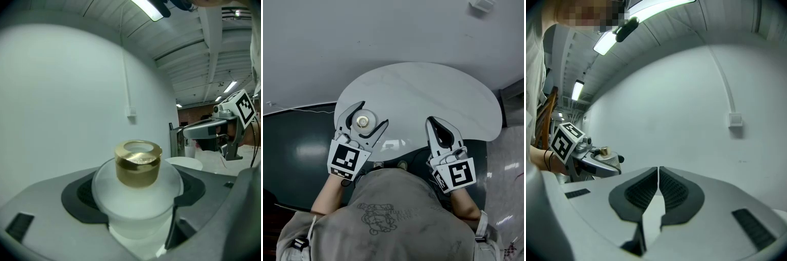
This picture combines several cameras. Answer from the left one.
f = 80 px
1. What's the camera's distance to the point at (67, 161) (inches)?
about 13.4 in
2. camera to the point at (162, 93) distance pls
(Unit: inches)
about 51.1 in
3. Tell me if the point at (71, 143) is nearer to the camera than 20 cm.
nope
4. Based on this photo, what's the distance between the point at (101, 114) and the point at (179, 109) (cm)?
about 693.9 cm
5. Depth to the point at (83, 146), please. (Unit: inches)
about 16.2 in
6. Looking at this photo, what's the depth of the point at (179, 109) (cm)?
about 565.4 cm
